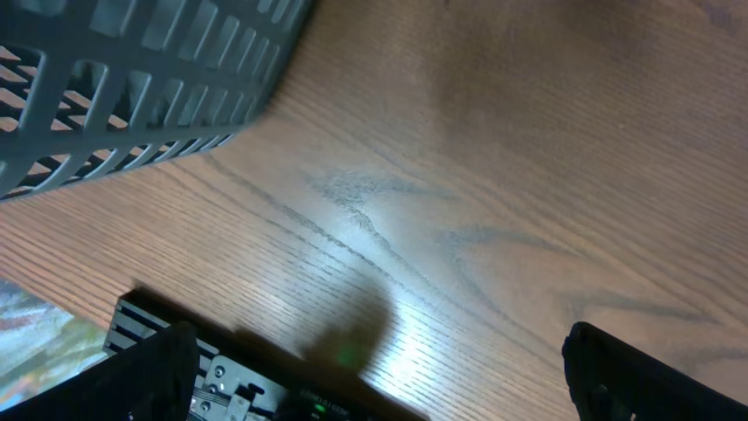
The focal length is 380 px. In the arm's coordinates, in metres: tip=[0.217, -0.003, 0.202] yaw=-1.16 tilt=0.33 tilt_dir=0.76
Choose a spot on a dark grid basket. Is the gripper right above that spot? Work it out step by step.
Dark grid basket: pixel (138, 77)
Where the gripper would land: (406, 212)
Error right in the picture ≈ -0.107 m
Error up in the picture ≈ 0.078 m
Picture right, in the arm's axes = (cos(yaw), sin(yaw)) = (cos(-1.16), sin(-1.16)) = (0.399, -0.917)
Picture up, in the arm's axes = (-sin(yaw), cos(yaw)) = (0.917, 0.399)
Move = error right * picture right + error up * picture up = -0.107 * (0.399, -0.917) + 0.078 * (0.917, 0.399) = (0.029, 0.129) m
Target = tip + move = (0.217, -0.003) + (0.029, 0.129) = (0.246, 0.126) m
Length of the move = sqrt(0.029^2 + 0.129^2) = 0.132 m
Lined up (within 0.02 m)? 0.132 >= 0.02, so no
